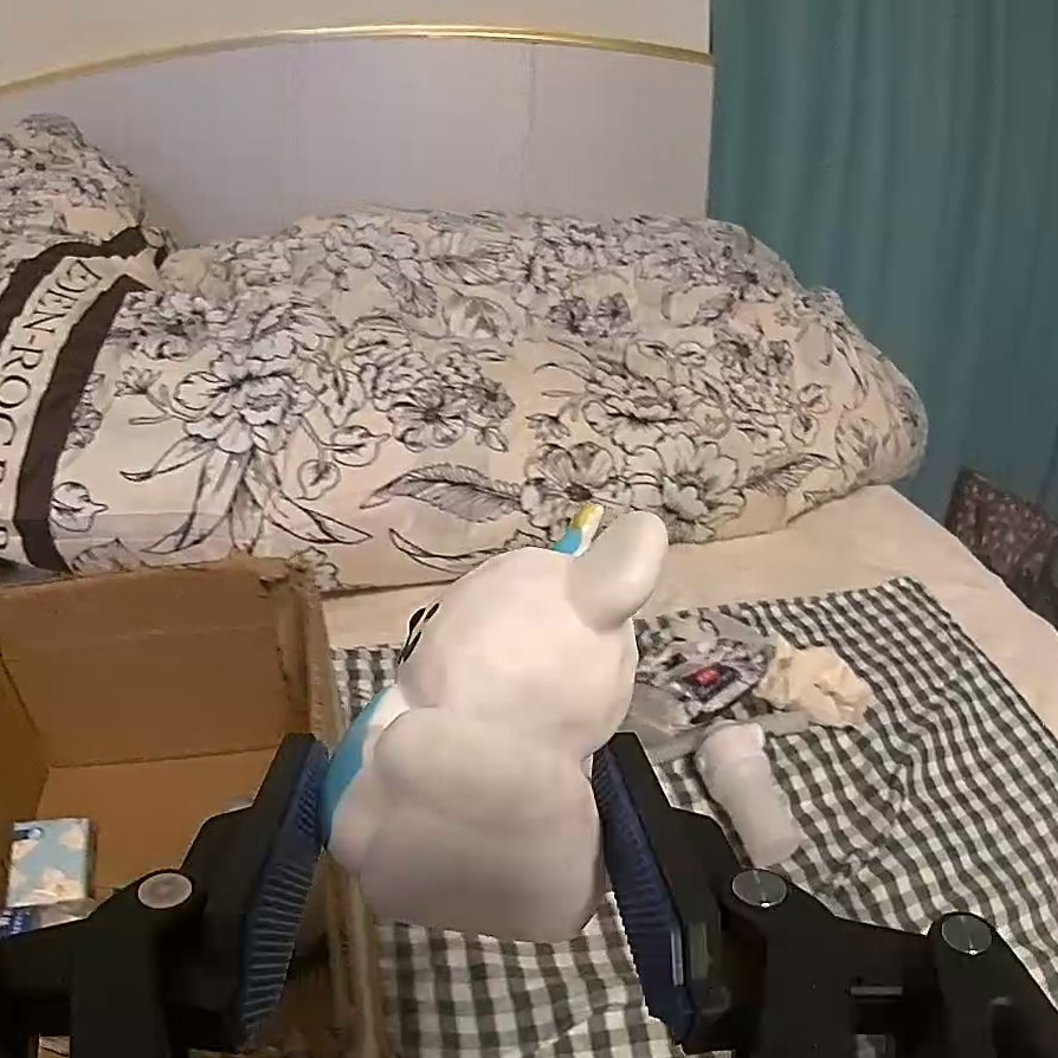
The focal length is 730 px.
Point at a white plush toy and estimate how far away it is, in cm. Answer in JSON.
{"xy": [462, 811], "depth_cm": 9.3}
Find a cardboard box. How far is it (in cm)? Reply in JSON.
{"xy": [133, 704], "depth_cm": 42.9}
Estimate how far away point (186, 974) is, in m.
0.066
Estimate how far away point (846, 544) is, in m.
0.685
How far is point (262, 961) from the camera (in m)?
0.074
